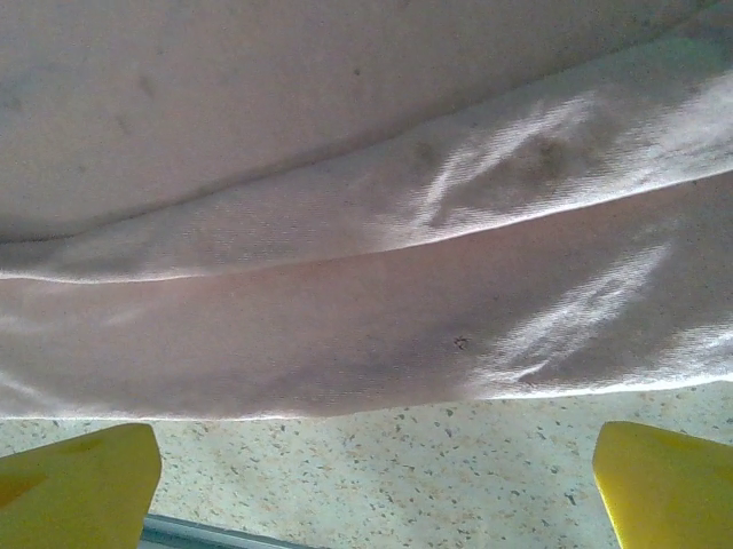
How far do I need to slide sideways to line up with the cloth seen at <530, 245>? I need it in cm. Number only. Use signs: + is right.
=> +5.1
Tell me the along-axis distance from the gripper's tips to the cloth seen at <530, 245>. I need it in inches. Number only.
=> 2.6
